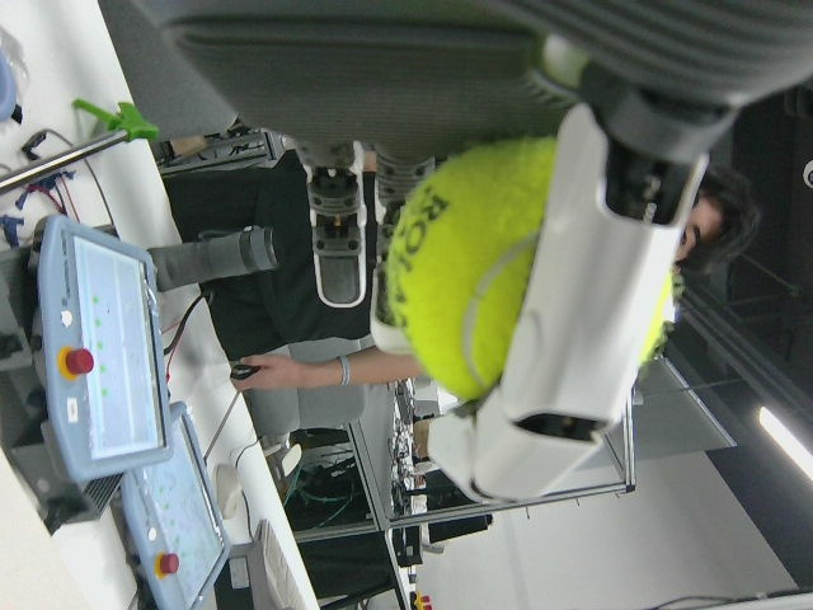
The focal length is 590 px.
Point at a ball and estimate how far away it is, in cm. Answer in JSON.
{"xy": [470, 278], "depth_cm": 9.7}
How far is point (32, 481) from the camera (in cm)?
60.7
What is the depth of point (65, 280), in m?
0.611
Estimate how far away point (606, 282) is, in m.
0.075
